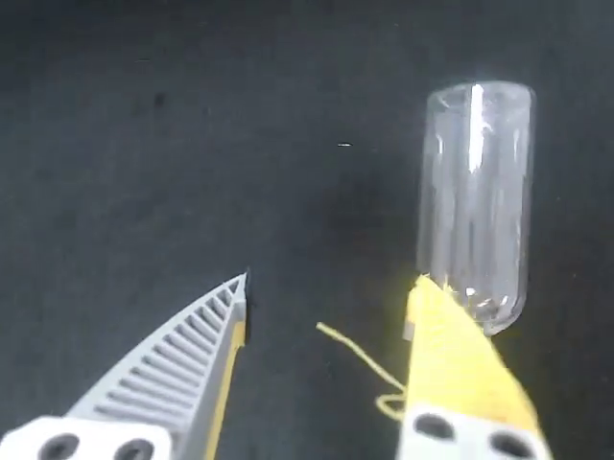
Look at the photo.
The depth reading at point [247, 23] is 202 millimeters.
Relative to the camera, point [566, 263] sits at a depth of 203 millimeters.
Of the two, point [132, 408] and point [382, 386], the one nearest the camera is point [132, 408].
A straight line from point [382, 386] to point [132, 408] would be 137 millimeters long.
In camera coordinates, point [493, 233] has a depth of 174 millimeters.
